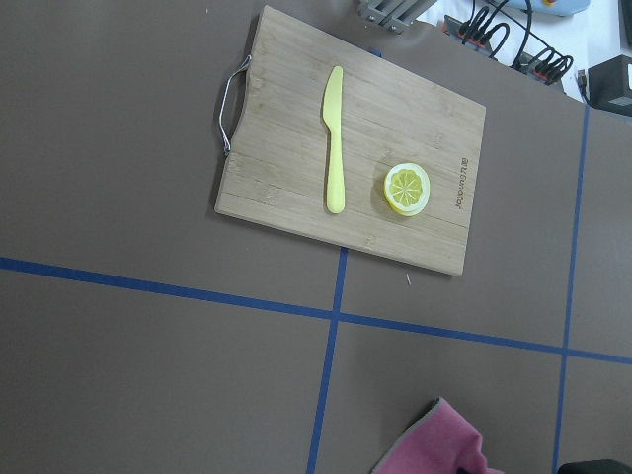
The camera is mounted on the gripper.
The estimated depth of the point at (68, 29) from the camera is 0.44 meters.
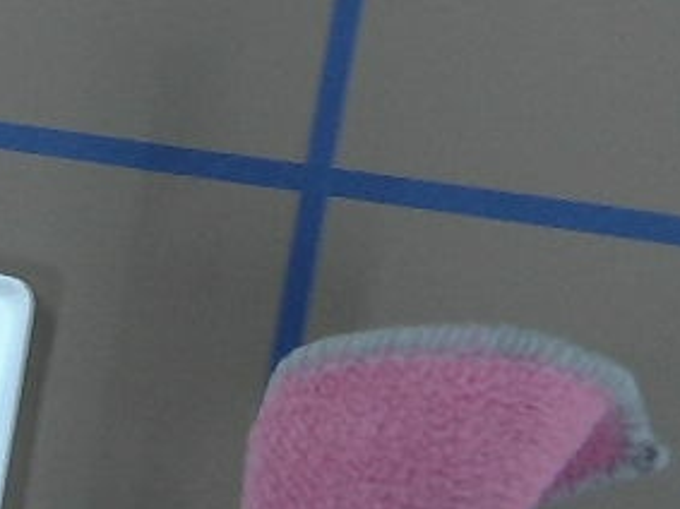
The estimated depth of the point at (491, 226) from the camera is 0.40 meters.
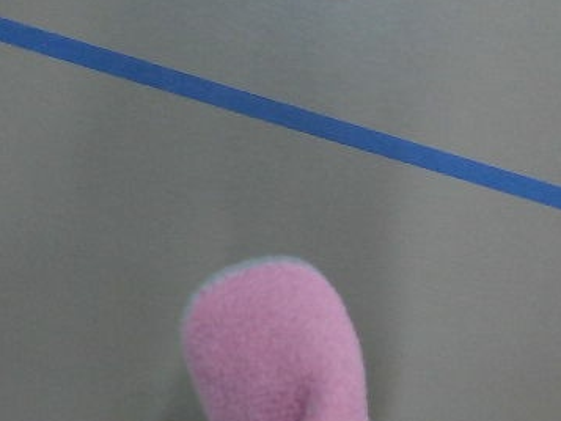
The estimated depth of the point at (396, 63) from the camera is 0.34 meters.
